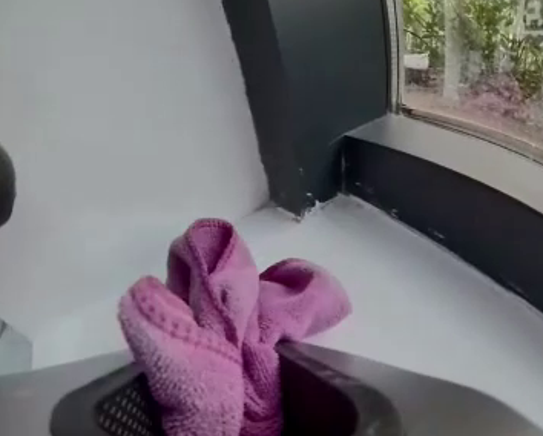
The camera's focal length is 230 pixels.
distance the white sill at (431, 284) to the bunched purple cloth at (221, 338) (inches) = 4.8
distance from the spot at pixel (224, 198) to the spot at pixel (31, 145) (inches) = 5.4
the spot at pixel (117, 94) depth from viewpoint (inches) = 4.1
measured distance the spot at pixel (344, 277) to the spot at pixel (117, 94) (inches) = 6.8
